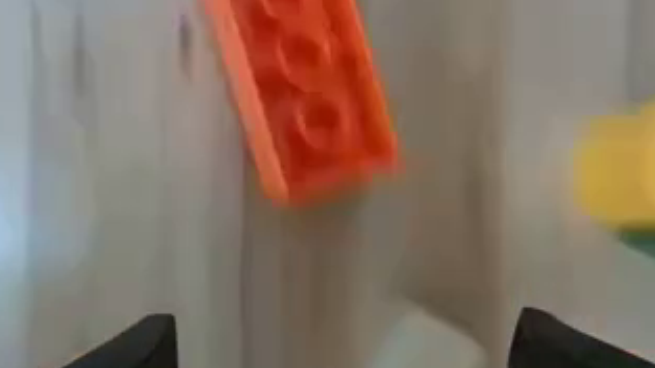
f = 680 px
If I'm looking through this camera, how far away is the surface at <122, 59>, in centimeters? 17.3
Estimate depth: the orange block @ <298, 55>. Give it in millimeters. 169
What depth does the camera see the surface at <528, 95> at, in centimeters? 21.2
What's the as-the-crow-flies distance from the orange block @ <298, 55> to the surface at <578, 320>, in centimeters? 12.1
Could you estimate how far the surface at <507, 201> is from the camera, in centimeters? 20.7
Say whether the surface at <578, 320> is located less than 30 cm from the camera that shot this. yes
